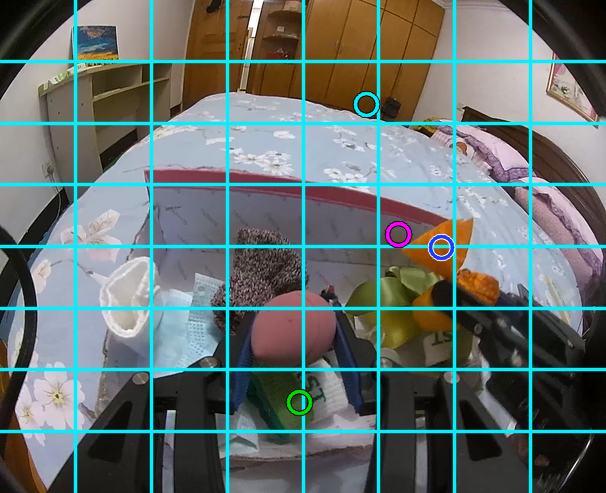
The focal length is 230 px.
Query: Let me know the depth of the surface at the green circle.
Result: 11.6 centimetres.
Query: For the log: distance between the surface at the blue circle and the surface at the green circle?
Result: 12.1 centimetres.
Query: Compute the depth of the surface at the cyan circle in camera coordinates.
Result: 227.3 centimetres.
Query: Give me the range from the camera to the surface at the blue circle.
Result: 11.3 centimetres.
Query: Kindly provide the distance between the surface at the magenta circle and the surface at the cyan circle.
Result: 289.8 centimetres.
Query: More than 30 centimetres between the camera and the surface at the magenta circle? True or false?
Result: False.
